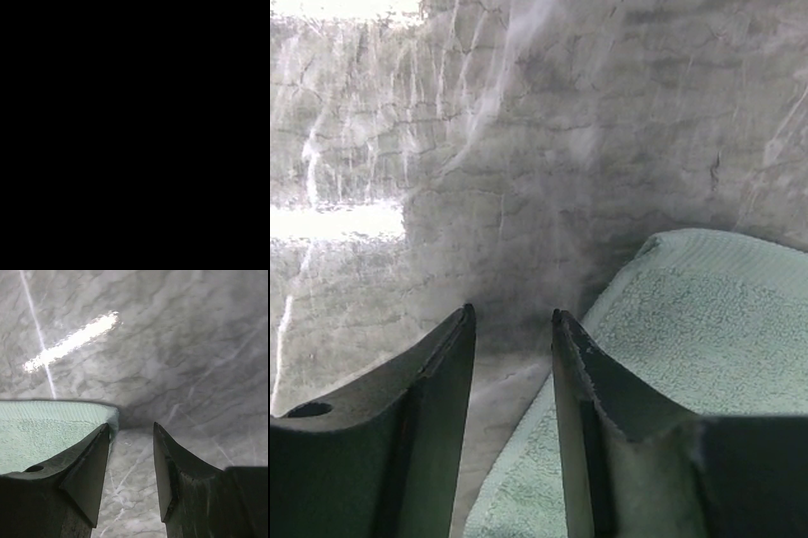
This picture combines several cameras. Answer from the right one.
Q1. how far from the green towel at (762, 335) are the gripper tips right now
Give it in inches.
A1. 3.3

